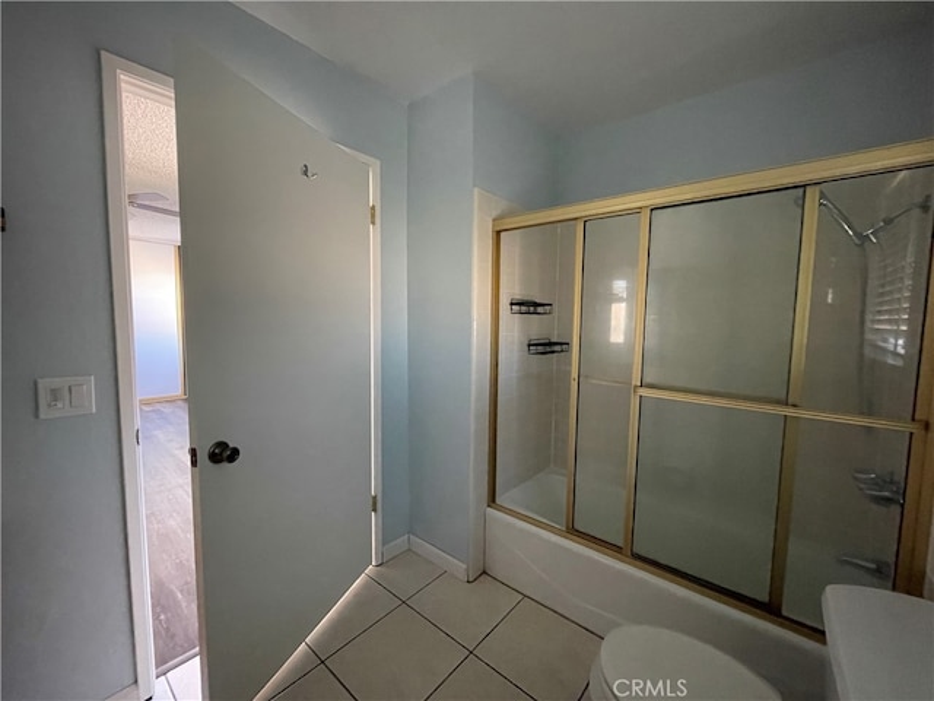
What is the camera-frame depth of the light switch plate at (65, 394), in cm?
105.8
